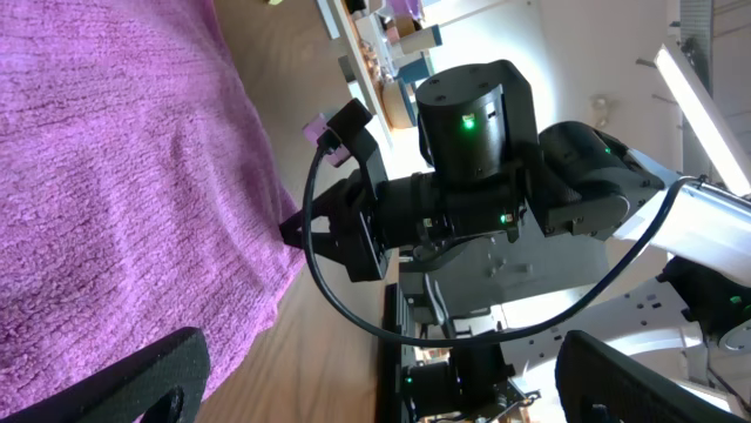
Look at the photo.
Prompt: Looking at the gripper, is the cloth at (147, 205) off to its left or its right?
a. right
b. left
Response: b

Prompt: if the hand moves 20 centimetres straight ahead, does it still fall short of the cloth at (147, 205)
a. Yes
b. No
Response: b

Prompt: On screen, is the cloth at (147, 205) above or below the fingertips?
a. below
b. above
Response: b

